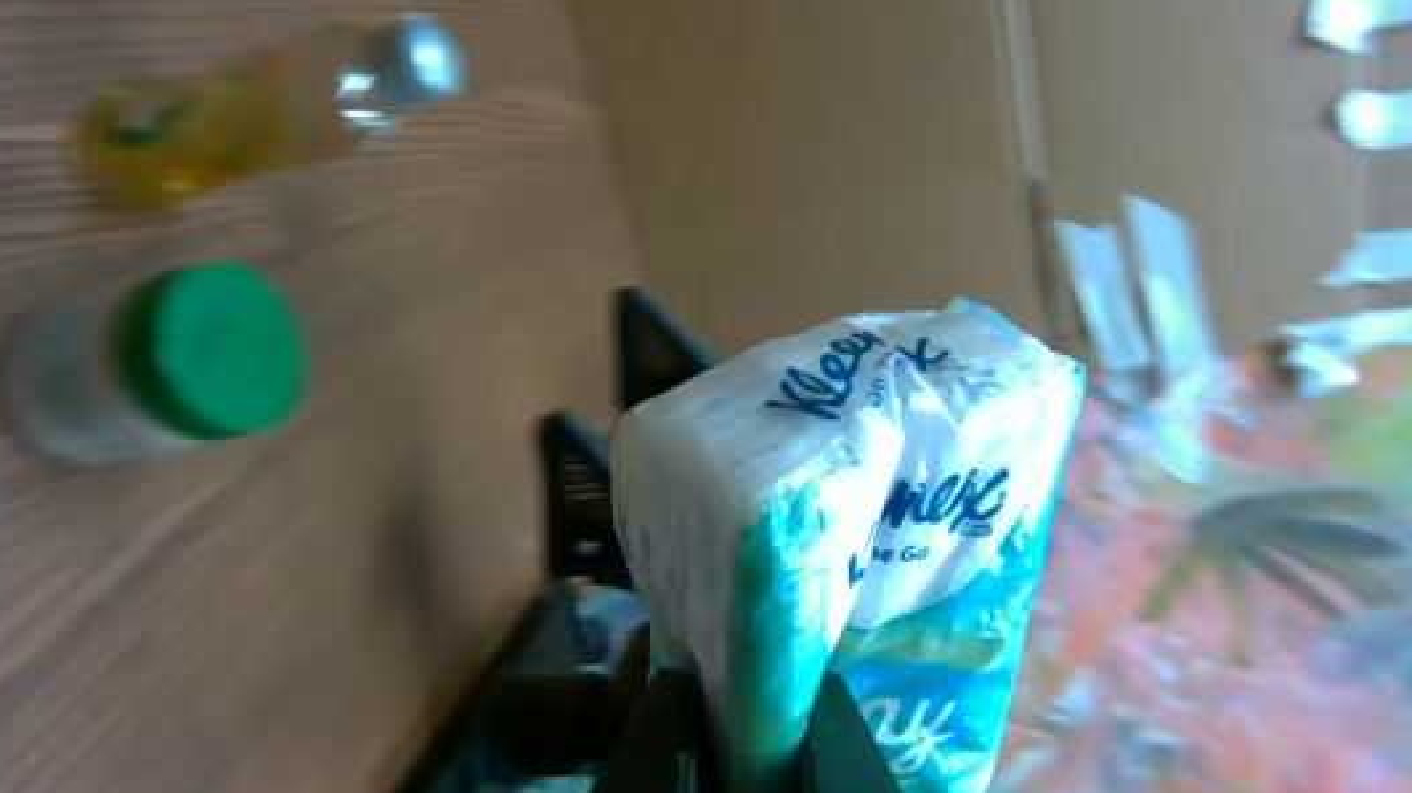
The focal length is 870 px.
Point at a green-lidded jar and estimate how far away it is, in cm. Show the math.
Position in the image: (160, 369)
Opposite edges: (138, 285), (174, 448)
Apparent span = sqrt((174 - 138)^2 + (448 - 285)^2) = 167 px
Actual span: about 6.0 cm
Distance from the camera = focal length * actual span / apparent span = 870 * 6.0 / 167 = 31.3 cm
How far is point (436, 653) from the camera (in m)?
0.534
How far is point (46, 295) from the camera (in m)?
0.340
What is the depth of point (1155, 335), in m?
0.937
